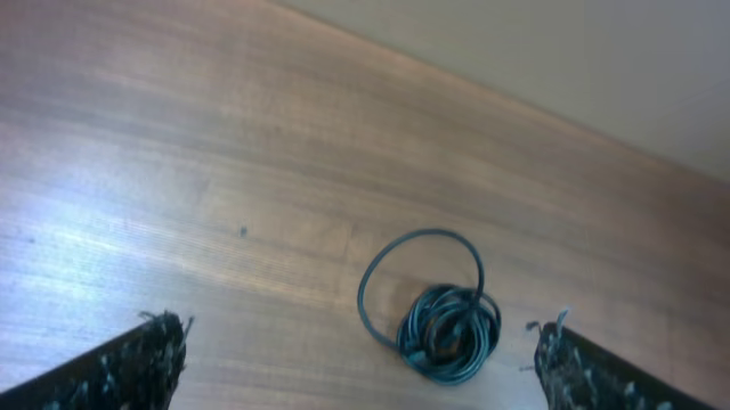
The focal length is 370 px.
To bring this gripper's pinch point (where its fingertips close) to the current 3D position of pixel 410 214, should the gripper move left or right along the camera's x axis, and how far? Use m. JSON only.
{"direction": "right", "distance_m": 0.055}

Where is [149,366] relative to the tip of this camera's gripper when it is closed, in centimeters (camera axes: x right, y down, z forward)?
(-4.6, 0.1, -1.6)

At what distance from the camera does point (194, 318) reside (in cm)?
34.5

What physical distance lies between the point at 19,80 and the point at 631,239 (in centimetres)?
79.9

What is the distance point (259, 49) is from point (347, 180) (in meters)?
0.21

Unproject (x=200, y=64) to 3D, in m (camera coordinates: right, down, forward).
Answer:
(-0.199, -0.171, 0.442)

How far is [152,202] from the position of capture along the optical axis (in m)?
0.37

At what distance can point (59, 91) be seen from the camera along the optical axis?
38.0 cm

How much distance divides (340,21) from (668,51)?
44.1cm

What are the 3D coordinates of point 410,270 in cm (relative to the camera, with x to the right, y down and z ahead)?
(5.1, 7.5, 42.9)

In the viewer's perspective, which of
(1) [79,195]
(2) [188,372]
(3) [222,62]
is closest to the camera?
(2) [188,372]

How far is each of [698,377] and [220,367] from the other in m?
0.62

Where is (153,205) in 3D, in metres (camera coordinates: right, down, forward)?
(-0.213, -0.001, 0.369)

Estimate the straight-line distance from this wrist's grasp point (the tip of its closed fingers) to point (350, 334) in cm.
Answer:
30.5

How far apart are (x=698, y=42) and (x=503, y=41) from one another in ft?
0.77

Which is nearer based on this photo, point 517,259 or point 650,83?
point 517,259

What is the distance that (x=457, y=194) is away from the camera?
1.604 ft

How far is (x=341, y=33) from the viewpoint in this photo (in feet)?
1.73

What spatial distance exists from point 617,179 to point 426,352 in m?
0.46

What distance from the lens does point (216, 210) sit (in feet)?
1.27

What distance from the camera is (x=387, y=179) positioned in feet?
1.52

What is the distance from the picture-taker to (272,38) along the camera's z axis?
0.49 meters

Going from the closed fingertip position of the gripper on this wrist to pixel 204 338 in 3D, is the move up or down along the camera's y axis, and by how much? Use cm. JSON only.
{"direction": "down", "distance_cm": 9.0}

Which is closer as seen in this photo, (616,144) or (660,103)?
(660,103)

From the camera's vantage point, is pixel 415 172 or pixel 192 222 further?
pixel 415 172

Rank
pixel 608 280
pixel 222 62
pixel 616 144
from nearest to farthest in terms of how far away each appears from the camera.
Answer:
pixel 222 62, pixel 608 280, pixel 616 144

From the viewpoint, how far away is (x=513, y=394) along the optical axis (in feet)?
1.36
